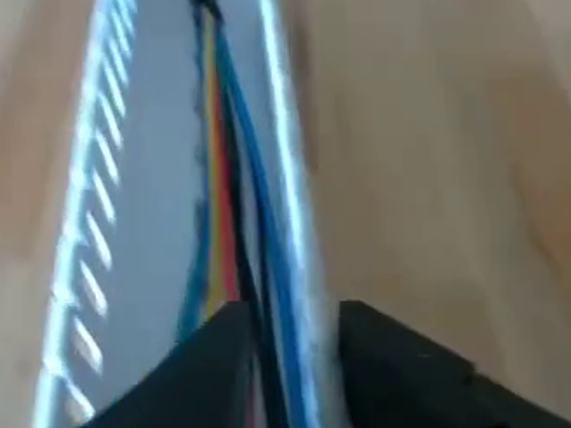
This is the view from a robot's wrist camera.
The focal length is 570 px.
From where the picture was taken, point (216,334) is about 0.086 meters away.
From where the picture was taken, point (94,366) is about 0.140 meters away.
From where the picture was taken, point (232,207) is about 0.167 meters away.
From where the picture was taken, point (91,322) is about 0.146 meters away.
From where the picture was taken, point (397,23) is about 0.232 meters away.
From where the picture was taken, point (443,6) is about 0.239 meters away.
